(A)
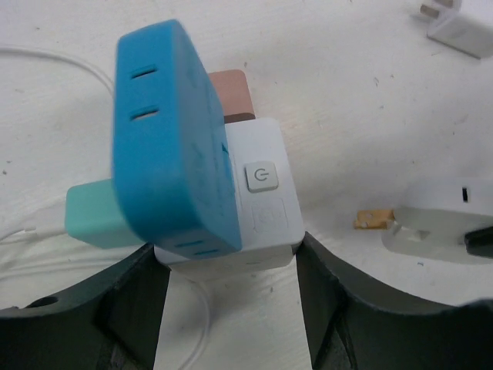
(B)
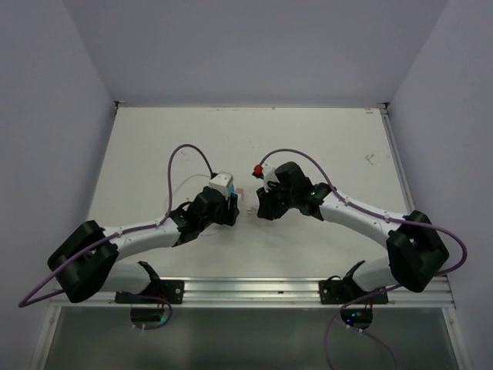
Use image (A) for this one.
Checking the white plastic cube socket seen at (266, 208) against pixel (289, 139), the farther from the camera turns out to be pixel (289, 139).
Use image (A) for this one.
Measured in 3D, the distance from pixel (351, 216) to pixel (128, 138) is 0.174 m.
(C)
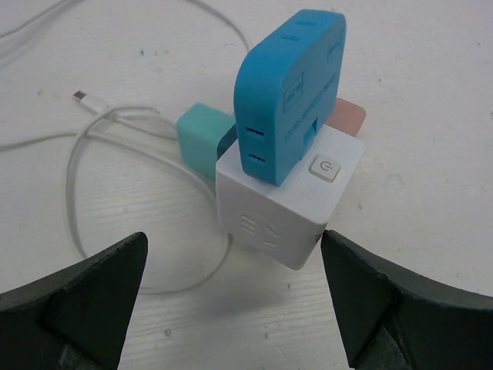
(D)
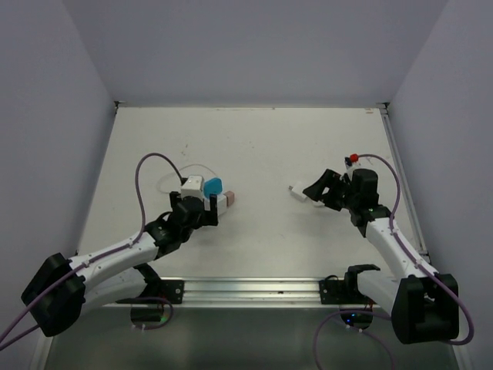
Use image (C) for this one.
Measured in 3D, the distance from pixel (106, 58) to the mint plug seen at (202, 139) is 0.117 m.
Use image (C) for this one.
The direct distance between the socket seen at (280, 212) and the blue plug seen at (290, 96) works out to 0.051 m.
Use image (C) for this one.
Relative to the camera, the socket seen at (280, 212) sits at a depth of 0.131 m.
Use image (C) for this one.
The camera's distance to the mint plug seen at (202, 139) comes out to 0.169 m.
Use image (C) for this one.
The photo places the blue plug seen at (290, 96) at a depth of 0.103 m.
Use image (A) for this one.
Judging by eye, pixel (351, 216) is 0.213 m from the camera.
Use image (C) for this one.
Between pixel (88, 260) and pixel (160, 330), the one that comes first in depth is pixel (88, 260).
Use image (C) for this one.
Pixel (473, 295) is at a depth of 0.070 m.
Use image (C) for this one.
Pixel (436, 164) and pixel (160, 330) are 0.237 m apart.
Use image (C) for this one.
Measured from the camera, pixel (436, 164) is 0.235 m away.
